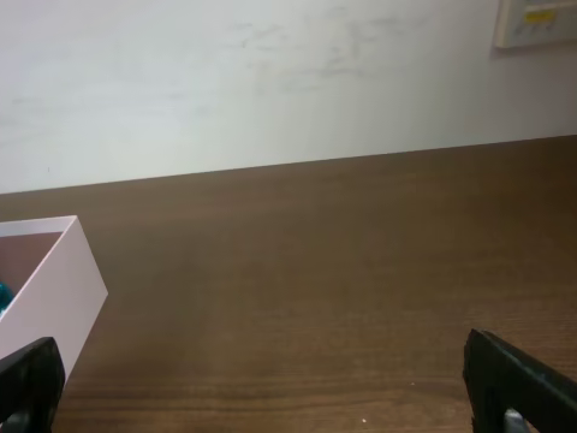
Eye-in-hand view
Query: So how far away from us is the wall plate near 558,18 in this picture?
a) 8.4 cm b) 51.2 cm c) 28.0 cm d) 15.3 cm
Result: b
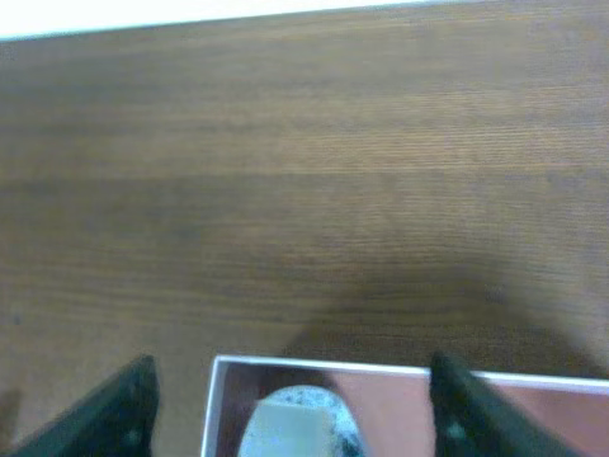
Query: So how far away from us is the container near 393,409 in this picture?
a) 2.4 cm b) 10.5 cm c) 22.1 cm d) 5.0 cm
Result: c
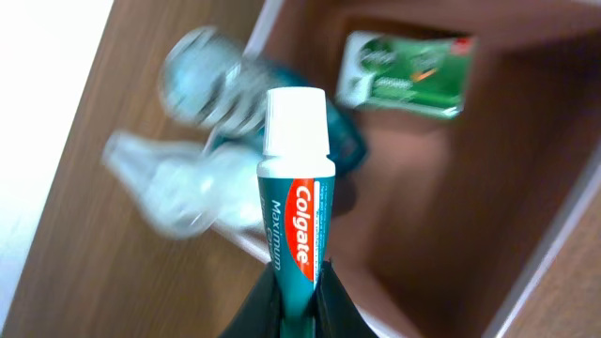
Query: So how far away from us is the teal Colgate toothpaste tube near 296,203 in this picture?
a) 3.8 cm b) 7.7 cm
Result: b
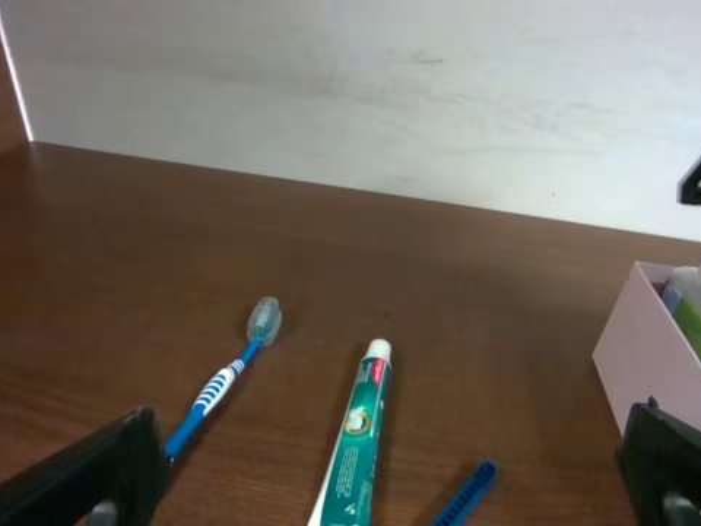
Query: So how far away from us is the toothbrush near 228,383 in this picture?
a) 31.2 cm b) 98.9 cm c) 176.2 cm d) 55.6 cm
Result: a
